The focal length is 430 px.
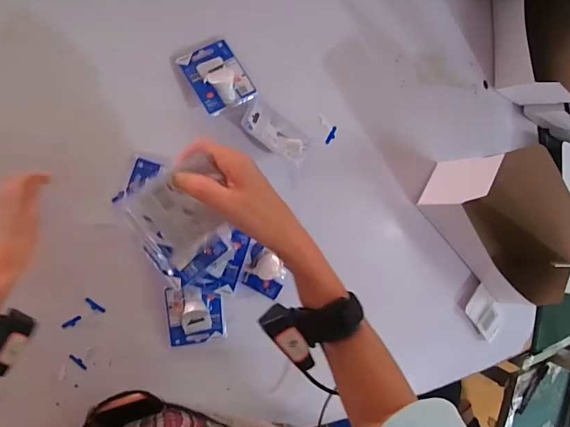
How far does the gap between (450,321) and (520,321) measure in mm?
218

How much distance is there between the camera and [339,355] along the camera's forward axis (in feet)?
1.29

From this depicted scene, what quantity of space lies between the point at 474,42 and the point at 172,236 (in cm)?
67.2

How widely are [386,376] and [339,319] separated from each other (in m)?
0.09

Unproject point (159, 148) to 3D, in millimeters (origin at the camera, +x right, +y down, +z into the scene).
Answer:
(-158, -85, 522)

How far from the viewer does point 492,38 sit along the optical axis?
0.73m

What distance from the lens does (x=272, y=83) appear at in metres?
0.57

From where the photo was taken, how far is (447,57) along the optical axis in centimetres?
69.2

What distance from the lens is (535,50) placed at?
0.62 meters

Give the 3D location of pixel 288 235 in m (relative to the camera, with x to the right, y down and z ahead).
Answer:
(0.003, 0.019, 0.383)

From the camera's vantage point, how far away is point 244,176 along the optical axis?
0.37 metres

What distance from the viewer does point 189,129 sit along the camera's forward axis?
1.732 feet

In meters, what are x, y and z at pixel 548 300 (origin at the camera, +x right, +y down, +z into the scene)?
(0.474, 0.136, 0.632)

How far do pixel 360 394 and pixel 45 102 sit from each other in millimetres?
507

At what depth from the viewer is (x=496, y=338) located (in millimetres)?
766

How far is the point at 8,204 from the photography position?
0.36 meters
